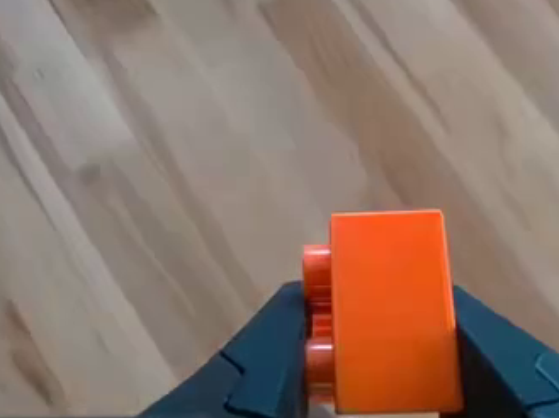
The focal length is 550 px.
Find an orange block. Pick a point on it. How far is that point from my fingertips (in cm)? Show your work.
Where the fingertips would meet: pixel (367, 307), depth ≈ 10.9 cm
Orange block: pixel (393, 296), depth ≈ 8.9 cm
Ahead = object depth − fingertip depth = 8.9 − 10.9 = -2.0 cm
Right of the fingertips ≈ 0.2 cm
Down from the fingertips ≈ -0.5 cm
Total distance = √(ahead² + right² + down²) = √((-2.0)² + 0.2² + (-0.5)²) = 2.1 cm
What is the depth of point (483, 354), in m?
0.074
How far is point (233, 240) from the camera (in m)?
0.265
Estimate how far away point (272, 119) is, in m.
0.280
